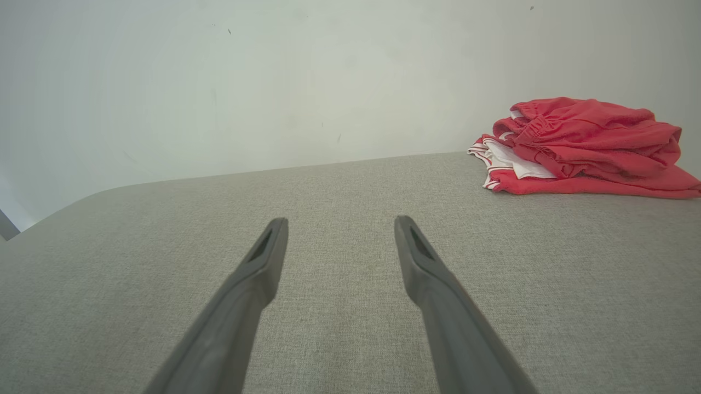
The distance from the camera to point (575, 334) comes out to one hundred sixty-nine millimetres.
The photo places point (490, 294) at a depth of two hundred millimetres.
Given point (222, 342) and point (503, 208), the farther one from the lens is point (503, 208).
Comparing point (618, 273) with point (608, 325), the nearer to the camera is point (608, 325).
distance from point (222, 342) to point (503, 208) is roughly two hundred ninety-two millimetres
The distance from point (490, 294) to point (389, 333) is eighty-two millimetres.
